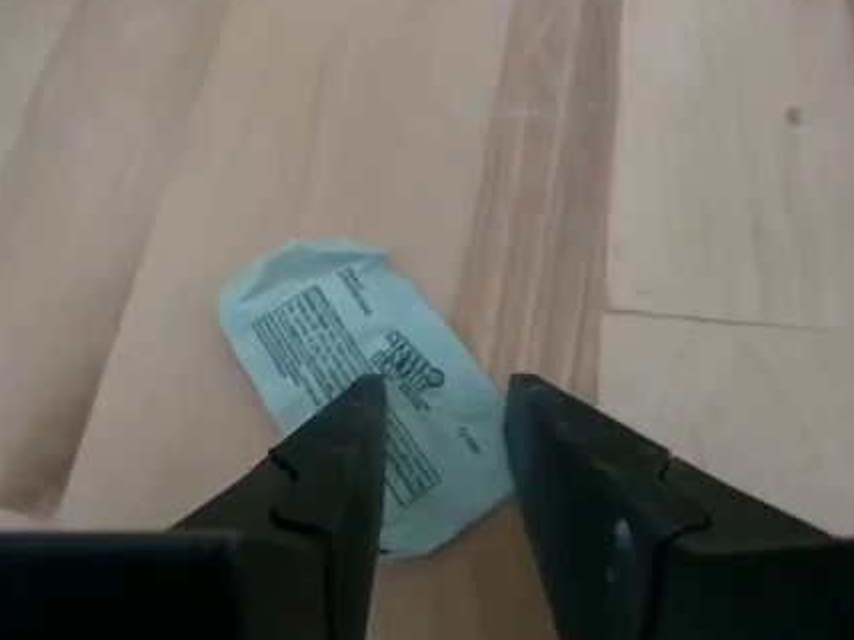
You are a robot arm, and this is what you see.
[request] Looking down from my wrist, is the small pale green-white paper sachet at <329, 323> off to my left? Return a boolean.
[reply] True
